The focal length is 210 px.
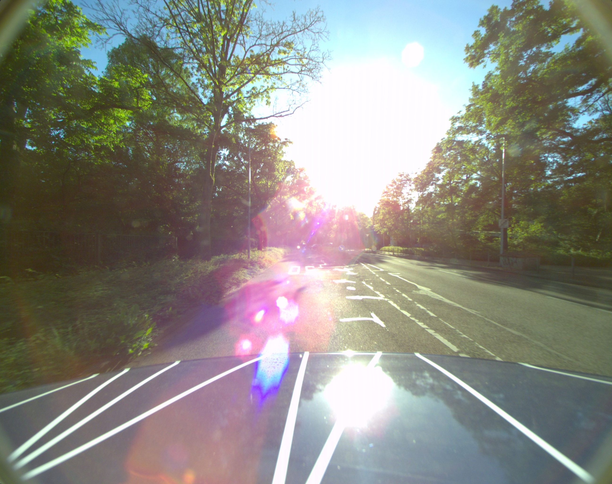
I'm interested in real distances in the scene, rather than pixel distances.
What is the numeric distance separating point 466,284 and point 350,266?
6.94m

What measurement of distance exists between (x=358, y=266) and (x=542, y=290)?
8.50 metres

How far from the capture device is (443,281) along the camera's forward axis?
9.70 m

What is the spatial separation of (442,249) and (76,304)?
26.9 meters

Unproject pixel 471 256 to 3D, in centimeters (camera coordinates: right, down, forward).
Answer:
(1519, 111, 1983)

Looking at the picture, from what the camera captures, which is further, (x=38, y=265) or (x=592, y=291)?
(x=592, y=291)

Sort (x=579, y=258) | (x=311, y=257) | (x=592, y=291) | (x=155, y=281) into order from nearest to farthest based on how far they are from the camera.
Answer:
(x=155, y=281)
(x=592, y=291)
(x=579, y=258)
(x=311, y=257)

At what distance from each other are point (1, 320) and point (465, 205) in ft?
74.9

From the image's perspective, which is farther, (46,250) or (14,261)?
(46,250)

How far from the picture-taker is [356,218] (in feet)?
238

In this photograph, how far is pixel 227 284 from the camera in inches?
287

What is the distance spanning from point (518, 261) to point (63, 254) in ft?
68.8

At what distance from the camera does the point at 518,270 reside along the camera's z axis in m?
12.5

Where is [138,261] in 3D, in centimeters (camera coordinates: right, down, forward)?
(-794, 82, 1012)

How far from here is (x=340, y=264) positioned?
53.4ft

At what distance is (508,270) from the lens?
13192 mm

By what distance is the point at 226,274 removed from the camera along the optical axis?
769cm

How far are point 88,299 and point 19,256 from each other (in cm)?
474

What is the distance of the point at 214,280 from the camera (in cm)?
694

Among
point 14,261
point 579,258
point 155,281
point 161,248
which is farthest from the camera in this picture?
point 579,258

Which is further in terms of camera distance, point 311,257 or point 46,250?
point 311,257

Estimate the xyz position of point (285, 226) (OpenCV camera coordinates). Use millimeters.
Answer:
(-4290, -3441, 42383)

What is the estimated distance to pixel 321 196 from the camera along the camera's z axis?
31.6 metres
